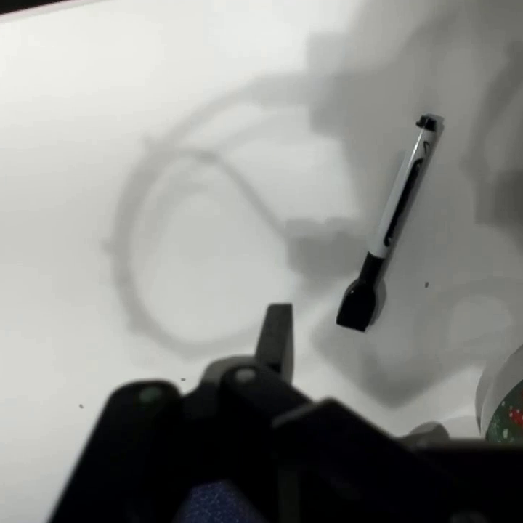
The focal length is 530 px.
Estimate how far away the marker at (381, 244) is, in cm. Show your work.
Real size: about 12.1 cm
Edges: (351, 327), (429, 114)
Apparent size = sqrt((429 - 351)^2 + (327 - 114)^2) = 227 px
Distance from the camera = focal length * real size / apparent size = 530 * 12.1 / 227 = 28.3 cm
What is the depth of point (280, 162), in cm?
27.4
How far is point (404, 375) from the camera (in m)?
0.324
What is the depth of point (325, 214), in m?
0.284
